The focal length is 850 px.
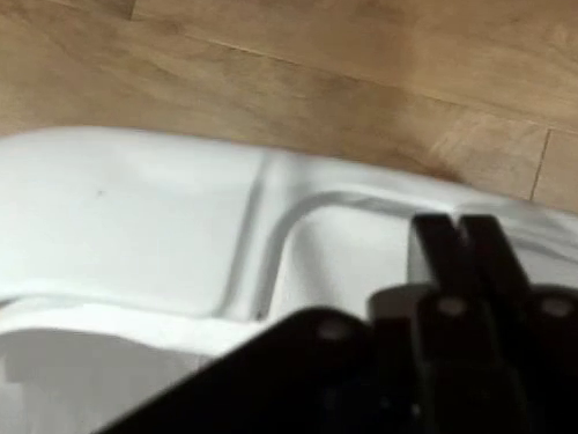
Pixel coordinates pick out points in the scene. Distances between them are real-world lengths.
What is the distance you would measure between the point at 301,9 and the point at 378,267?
0.629m

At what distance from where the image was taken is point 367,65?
77.2 centimetres

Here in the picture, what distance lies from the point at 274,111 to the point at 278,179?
0.600 metres

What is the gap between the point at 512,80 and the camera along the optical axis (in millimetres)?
755

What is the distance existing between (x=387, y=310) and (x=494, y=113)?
656mm

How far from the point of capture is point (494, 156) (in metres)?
0.758

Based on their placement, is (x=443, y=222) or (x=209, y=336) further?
(x=209, y=336)

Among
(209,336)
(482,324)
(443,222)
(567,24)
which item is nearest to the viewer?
(482,324)

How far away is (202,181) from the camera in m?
0.191

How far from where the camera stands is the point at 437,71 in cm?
76.4

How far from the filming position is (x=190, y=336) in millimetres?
186

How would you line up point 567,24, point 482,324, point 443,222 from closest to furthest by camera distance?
point 482,324 < point 443,222 < point 567,24

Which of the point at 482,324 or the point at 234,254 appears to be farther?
the point at 234,254

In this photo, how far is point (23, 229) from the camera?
7.52 inches

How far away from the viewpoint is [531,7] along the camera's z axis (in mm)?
752

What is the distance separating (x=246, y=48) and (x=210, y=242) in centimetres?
62.2

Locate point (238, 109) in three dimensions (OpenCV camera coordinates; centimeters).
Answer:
(-4.7, -10.0, 78.8)

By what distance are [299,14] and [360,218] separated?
0.621 metres

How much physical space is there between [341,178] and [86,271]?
0.060m

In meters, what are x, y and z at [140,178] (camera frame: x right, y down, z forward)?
(-0.033, -0.009, 0.192)

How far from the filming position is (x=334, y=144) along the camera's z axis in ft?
2.550

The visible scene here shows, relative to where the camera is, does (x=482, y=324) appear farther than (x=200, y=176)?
No

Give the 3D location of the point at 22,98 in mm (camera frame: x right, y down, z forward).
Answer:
(-254, -113, 814)
